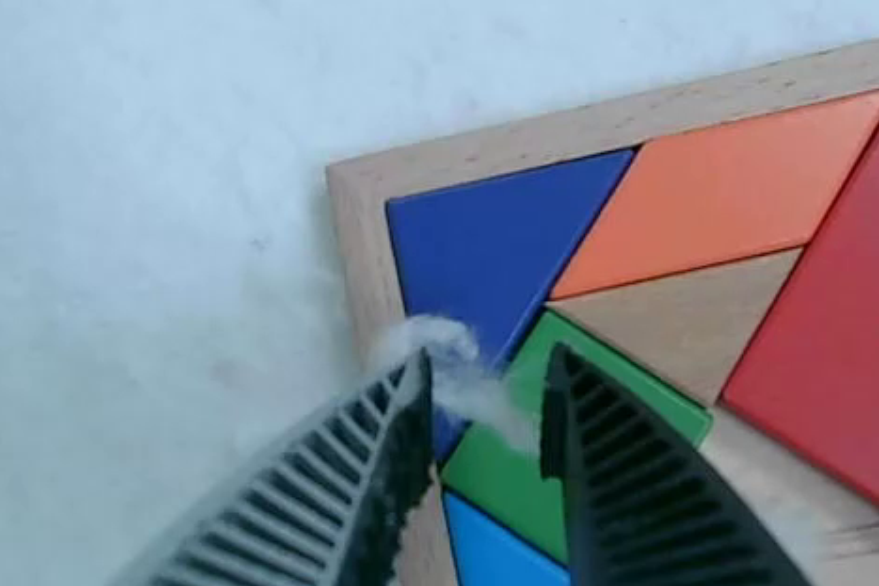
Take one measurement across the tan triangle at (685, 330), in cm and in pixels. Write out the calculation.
Real size ≈ 2.1 cm
Endpoints: (674, 276), (701, 400)
Size in pixels = √((701 - 674)² + (400 - 276)²) = 127 px
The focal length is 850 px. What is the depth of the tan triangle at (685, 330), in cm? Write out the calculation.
Distance from the camera = focal length × real size / size in pixels = 850 × 2.1 / 127 = 14.1 cm
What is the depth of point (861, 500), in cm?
14.2
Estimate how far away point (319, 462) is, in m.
0.10
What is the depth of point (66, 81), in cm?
15.7
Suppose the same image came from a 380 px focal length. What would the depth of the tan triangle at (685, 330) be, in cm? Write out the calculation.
Distance from the camera = focal length × real size / size in pixels = 380 × 2.1 / 127 = 6.3 cm
